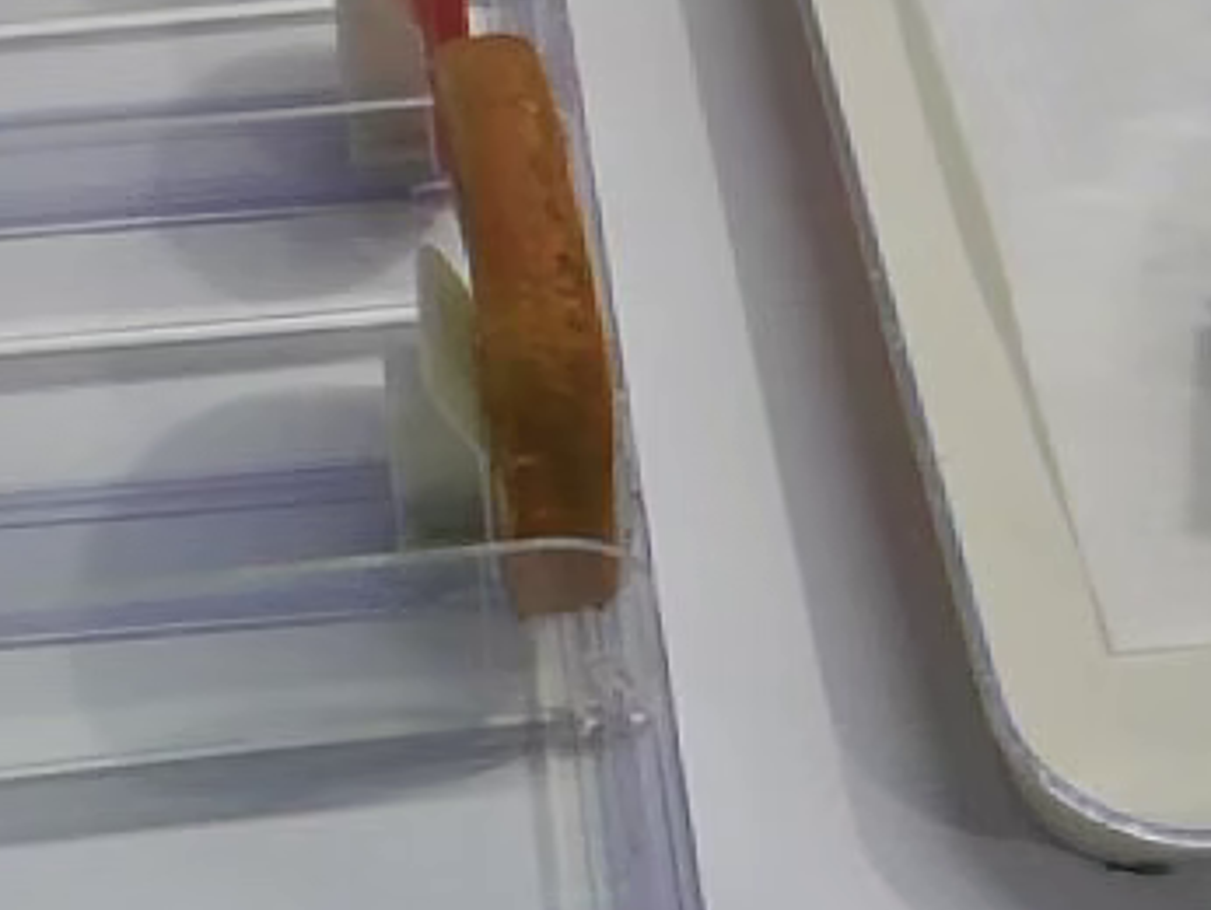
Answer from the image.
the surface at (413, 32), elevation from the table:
4.6 cm
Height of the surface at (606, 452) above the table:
6.9 cm
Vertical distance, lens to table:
27.7 cm
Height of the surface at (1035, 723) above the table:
1.7 cm
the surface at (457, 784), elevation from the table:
0.0 cm
